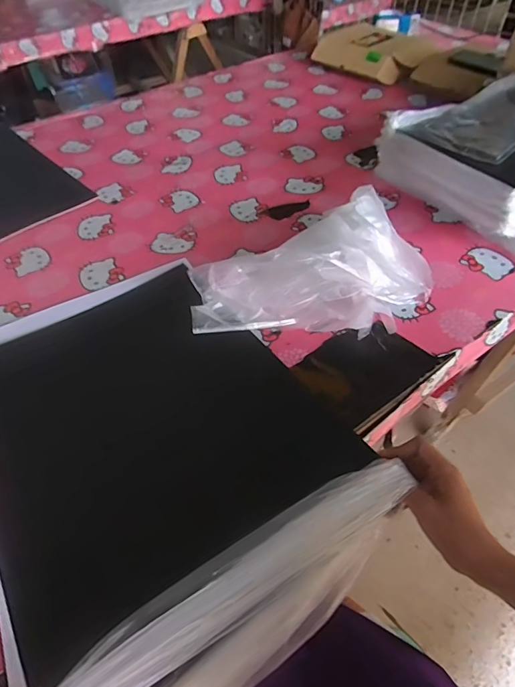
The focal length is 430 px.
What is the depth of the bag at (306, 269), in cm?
62.9
